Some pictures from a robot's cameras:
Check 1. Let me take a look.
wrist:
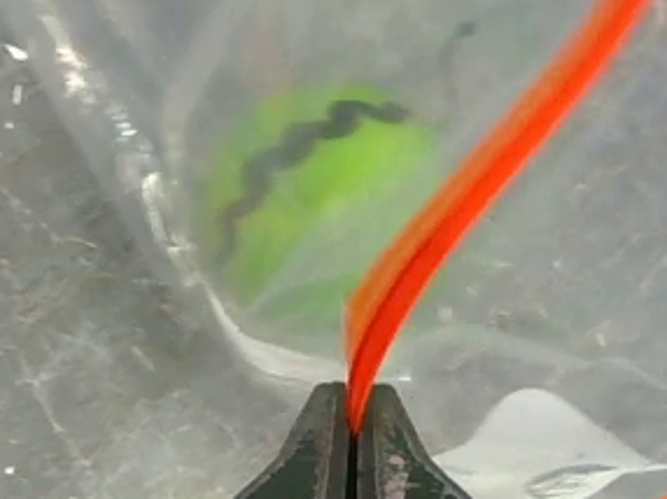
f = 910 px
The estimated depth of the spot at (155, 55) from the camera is 39 centimetres.
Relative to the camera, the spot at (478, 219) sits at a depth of 44 centimetres.
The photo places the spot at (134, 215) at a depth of 38 centimetres.
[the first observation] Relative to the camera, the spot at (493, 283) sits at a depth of 44 centimetres.
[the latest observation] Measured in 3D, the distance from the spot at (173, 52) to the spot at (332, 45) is 7 centimetres.
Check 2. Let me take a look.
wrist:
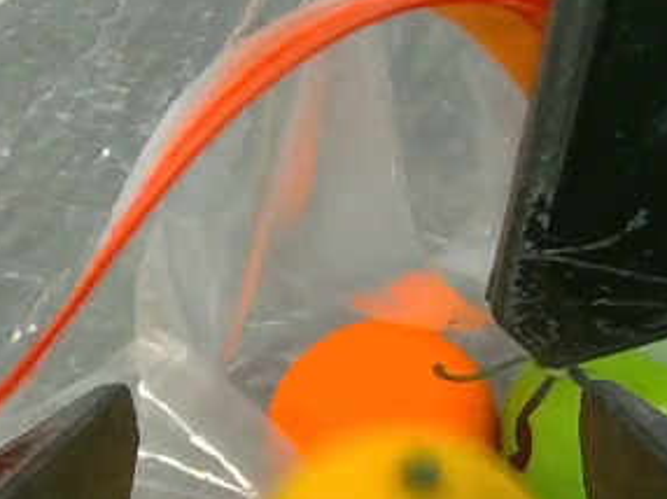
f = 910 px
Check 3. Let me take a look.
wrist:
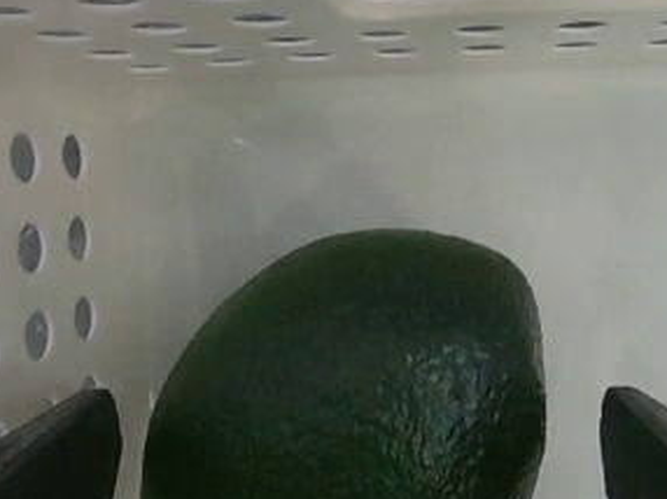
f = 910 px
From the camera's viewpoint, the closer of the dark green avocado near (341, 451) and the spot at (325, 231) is the dark green avocado near (341, 451).
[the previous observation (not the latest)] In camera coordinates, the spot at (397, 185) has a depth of 42 centimetres.
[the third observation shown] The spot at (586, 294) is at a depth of 17 centimetres.
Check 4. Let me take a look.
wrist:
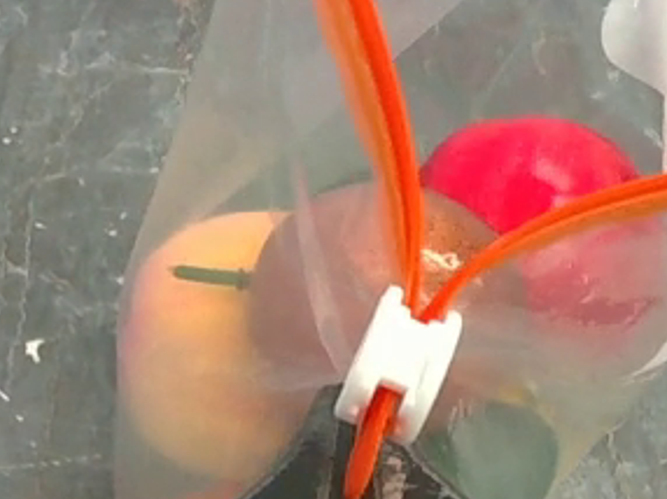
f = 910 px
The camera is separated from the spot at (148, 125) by 45 centimetres.
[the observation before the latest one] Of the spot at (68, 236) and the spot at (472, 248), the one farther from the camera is the spot at (68, 236).
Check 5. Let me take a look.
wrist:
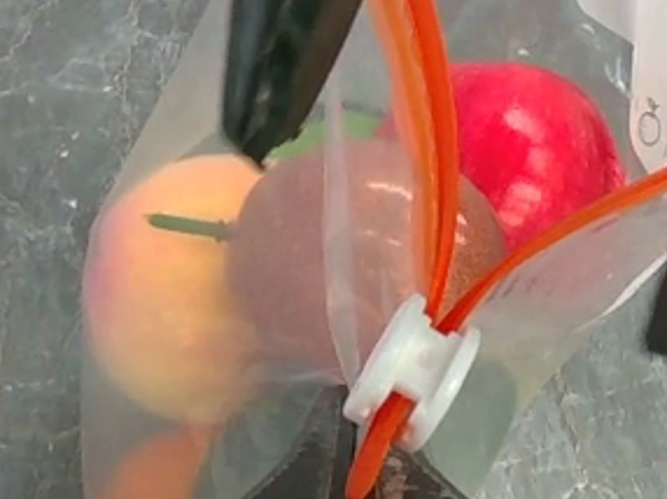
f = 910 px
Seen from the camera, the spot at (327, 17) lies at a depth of 8 centimetres.
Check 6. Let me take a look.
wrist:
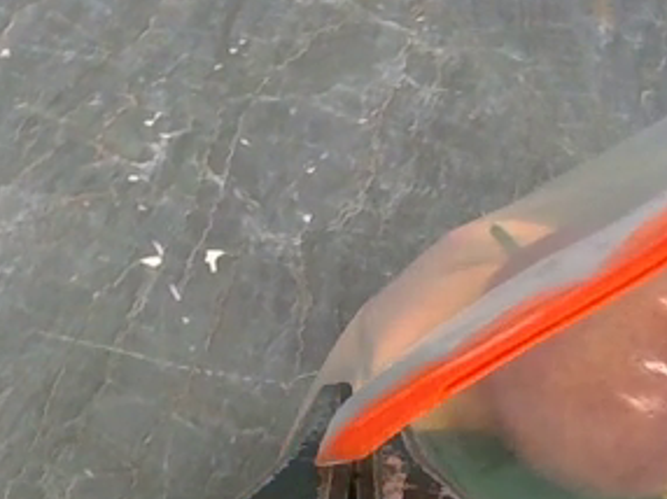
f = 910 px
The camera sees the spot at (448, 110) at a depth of 45 centimetres.
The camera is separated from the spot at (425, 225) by 41 centimetres.
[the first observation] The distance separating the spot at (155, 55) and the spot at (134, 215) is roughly 7 centimetres.
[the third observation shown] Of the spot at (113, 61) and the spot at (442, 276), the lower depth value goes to the spot at (442, 276).
